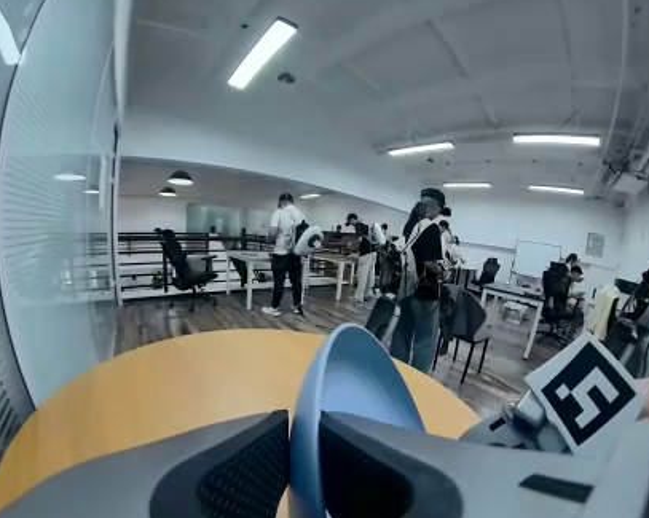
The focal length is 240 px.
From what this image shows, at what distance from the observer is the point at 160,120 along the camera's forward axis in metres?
2.795

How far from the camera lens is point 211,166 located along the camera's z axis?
3.441 meters

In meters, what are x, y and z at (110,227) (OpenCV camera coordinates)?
(-2.531, -0.474, 2.262)

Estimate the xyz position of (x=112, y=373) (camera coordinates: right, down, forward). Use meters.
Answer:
(-0.520, 0.271, 0.415)

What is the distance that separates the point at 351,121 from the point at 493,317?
463.9 centimetres

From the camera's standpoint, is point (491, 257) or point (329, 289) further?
point (491, 257)

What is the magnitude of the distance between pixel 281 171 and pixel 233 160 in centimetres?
89.2

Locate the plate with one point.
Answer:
(343, 383)

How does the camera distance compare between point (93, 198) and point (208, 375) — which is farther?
point (93, 198)

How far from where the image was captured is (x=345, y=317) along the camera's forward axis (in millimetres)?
3274

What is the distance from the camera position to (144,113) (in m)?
2.625

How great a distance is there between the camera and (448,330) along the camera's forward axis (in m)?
1.807

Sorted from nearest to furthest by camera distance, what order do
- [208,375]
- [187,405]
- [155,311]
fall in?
[187,405] → [208,375] → [155,311]

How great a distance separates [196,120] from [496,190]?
700.6cm

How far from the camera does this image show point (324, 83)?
3.579m

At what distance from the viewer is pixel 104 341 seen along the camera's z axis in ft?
4.138

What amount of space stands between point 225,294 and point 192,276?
0.999 metres

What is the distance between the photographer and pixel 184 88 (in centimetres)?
290.2
